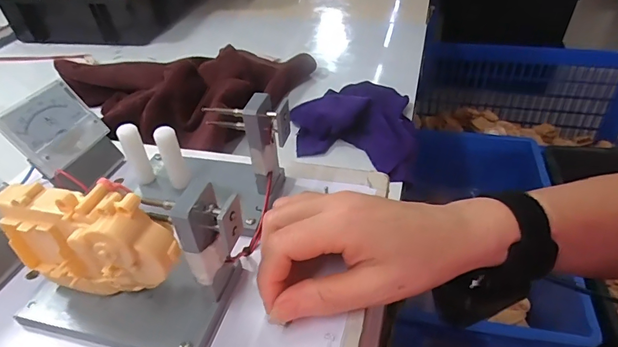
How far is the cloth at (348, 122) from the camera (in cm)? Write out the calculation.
Edge pixels: (296, 135), (415, 135)
Actual span ≈ 14.7 cm
Span in the image = 415 - 296 = 119 px
Focal length ≈ 420 px
Depth = focal length * actual span / span in the image = 420 * 14.7 / 119 = 51.9 cm
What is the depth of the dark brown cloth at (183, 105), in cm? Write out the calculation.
Edge pixels: (67, 84), (316, 62)
Actual span ≈ 35.3 cm
Span in the image = sqrt((316 - 67)^2 + (84 - 62)^2) = 250 px
Depth = focal length * actual span / span in the image = 420 * 35.3 / 250 = 59.3 cm
